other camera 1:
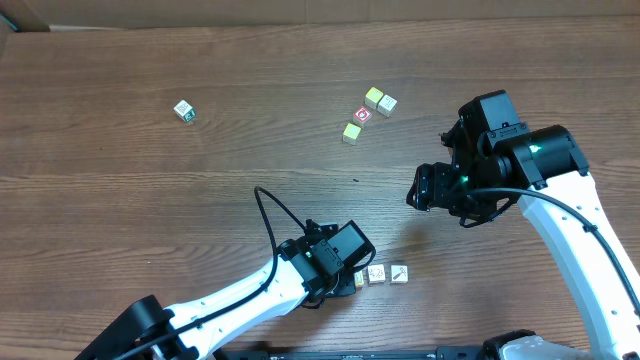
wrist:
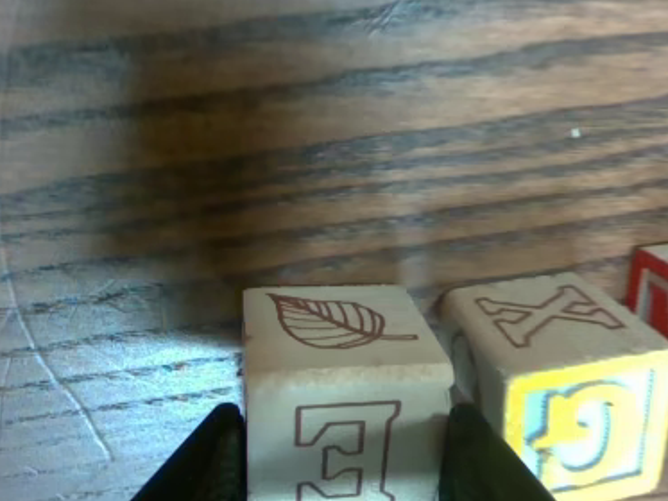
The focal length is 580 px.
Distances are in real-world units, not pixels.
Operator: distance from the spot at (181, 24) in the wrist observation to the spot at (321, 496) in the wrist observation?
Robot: 7.6 centimetres
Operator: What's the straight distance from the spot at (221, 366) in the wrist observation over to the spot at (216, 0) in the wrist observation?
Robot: 6.6 centimetres
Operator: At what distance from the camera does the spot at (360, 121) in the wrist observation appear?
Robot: 10.0 centimetres
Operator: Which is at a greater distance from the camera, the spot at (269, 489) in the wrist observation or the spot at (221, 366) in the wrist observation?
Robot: the spot at (221, 366) in the wrist observation
